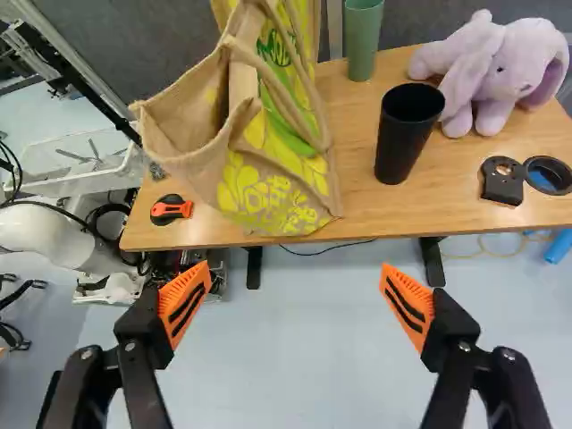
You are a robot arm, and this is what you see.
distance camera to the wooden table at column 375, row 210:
43 centimetres
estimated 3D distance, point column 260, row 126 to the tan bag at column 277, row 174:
7 centimetres
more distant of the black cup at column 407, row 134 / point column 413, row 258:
point column 413, row 258
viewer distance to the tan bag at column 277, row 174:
31 centimetres
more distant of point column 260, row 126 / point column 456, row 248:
point column 456, row 248
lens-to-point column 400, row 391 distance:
77 centimetres
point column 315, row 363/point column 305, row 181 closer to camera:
point column 305, row 181
